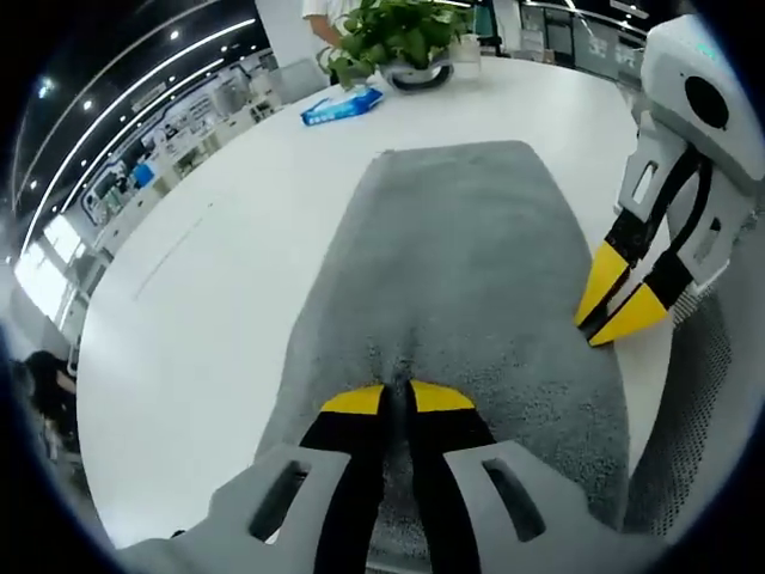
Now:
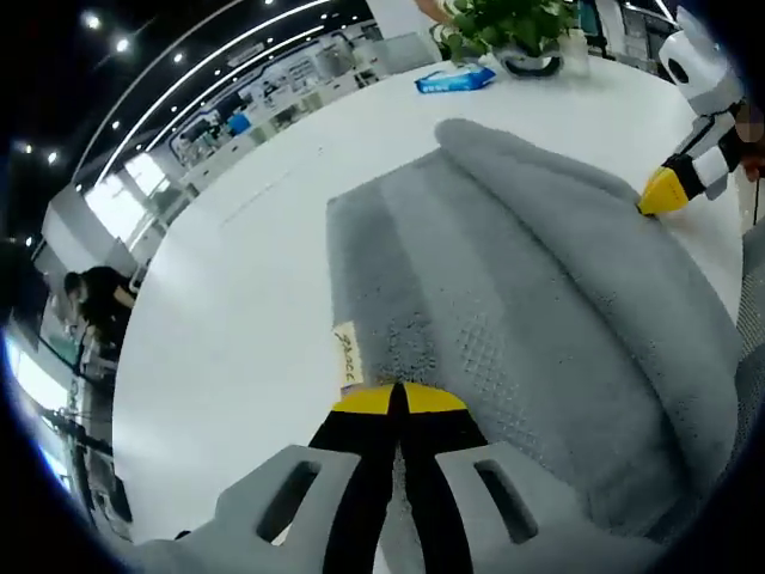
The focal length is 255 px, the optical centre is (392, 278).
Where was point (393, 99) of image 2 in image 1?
[284, 134]
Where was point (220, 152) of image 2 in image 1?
[127, 208]
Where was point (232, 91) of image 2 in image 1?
[136, 138]
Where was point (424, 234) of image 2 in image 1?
[311, 308]
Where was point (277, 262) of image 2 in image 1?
[184, 349]
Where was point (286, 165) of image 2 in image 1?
[181, 228]
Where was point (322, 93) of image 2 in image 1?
[219, 133]
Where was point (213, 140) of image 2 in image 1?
[120, 195]
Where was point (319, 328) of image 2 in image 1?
[237, 421]
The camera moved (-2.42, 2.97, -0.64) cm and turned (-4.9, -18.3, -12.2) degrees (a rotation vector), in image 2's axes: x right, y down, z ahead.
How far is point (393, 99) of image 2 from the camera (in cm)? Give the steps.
In image 1: (284, 134)
Lens distortion: too large to triangulate
Estimated depth ≈ 49.9 cm
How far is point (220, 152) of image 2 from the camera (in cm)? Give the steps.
In image 1: (127, 208)
Lens distortion: too large to triangulate
Estimated depth ≈ 184.4 cm
